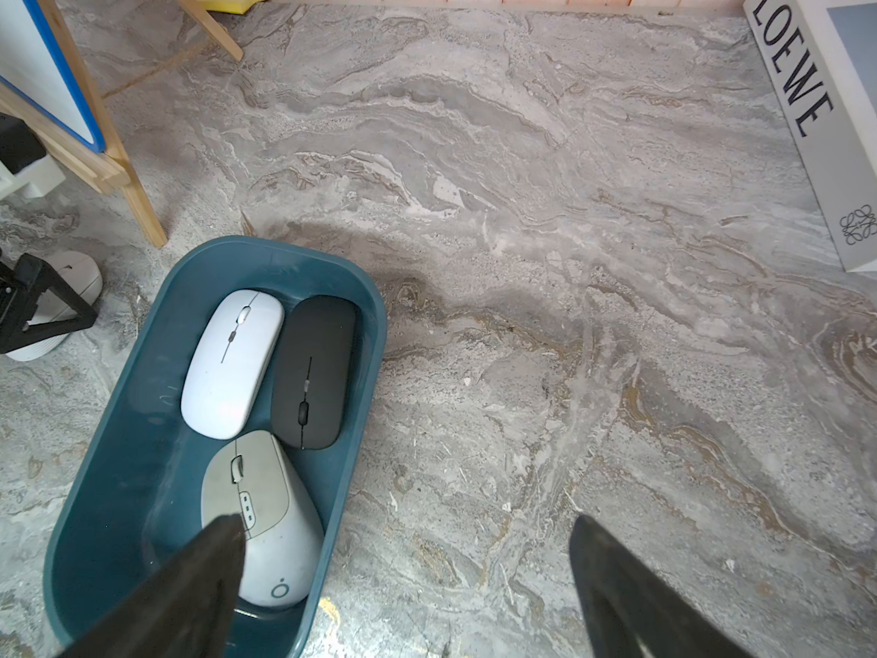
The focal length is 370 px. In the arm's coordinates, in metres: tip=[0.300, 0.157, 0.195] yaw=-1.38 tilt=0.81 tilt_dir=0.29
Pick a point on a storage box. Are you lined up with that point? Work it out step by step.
Storage box: at (130, 456)
Spot straight below the gripper: (436, 489)
Gap right in the image: about -0.206 m
Gap up in the image: about 0.018 m
Image right, in the arm's axes = (cos(yaw), sin(yaw)) = (cos(-1.38), sin(-1.38)) = (0.190, -0.982)
Image up, in the arm's axes = (-sin(yaw), cos(yaw)) = (0.982, 0.190)
Move = gap right * image right + gap up * image up = -0.206 * (0.190, -0.982) + 0.018 * (0.982, 0.190) = (-0.021, 0.206) m
Goal = tip + move = (0.300, 0.157) + (-0.021, 0.206) = (0.279, 0.363) m
Length of the move = sqrt((-0.021)^2 + 0.206^2) = 0.207 m
Lined up (within 0.02 m)? 0.207 >= 0.02, so no
